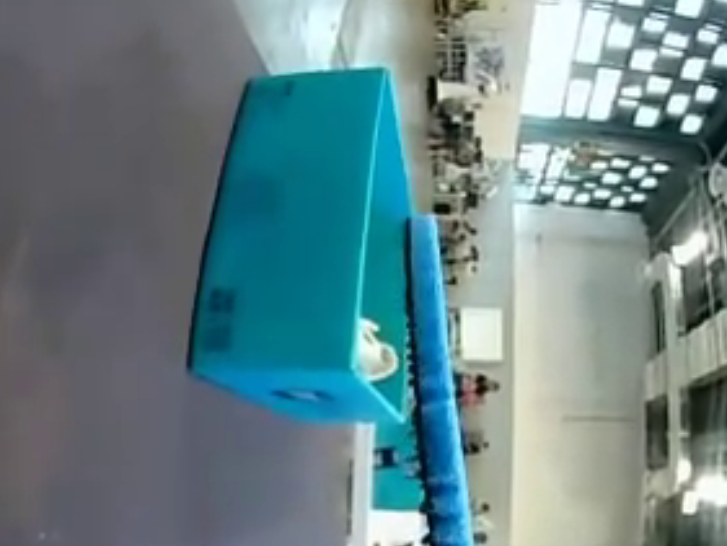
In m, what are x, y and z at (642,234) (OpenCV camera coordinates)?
(4.543, -0.827, 8.275)

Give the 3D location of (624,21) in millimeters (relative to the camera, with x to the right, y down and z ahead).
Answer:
(3277, -3712, 6435)

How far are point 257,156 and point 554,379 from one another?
7904mm

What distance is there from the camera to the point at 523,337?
795.5 cm

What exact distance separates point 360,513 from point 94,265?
1.32 meters

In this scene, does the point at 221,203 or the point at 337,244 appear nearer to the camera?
the point at 337,244

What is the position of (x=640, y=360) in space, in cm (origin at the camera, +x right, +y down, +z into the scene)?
(420.7, 122.9, 751.7)

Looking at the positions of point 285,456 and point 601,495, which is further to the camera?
point 601,495

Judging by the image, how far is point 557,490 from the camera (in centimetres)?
705.0

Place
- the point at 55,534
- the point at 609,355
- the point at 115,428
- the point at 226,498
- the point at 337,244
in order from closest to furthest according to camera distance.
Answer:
the point at 55,534, the point at 115,428, the point at 337,244, the point at 226,498, the point at 609,355

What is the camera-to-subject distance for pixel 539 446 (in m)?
7.33

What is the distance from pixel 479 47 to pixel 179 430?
25.433ft

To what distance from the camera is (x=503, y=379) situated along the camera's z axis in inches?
292.74

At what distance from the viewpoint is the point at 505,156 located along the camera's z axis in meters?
8.07

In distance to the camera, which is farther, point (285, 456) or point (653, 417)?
point (653, 417)

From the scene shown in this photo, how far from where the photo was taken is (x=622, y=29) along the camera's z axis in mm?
6581

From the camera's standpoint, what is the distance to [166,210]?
40.0 centimetres

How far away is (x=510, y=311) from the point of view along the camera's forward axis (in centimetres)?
776.4

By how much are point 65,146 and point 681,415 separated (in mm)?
8528

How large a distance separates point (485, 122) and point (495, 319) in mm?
2954

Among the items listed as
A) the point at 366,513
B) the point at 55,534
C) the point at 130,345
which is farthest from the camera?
the point at 366,513

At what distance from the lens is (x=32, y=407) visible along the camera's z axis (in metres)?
0.25

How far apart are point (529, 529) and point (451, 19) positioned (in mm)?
7359
